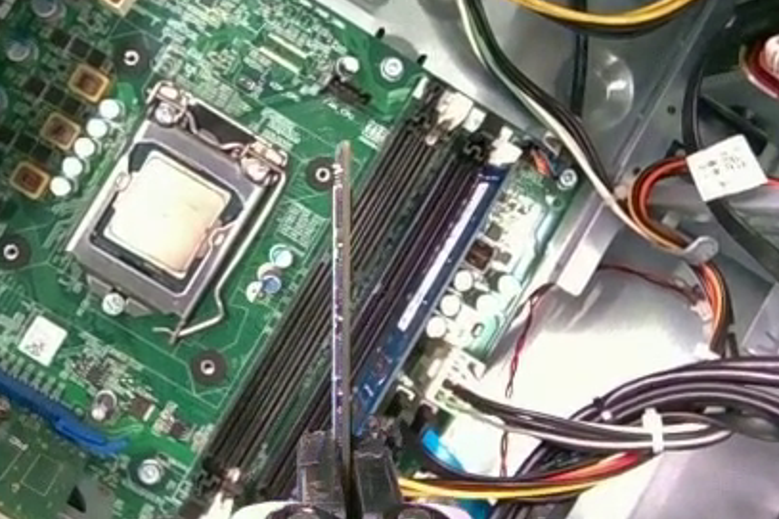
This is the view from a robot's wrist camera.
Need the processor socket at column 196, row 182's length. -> 0.07 m
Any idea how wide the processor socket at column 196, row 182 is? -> 0.05 m
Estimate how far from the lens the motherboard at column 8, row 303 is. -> 0.25 m
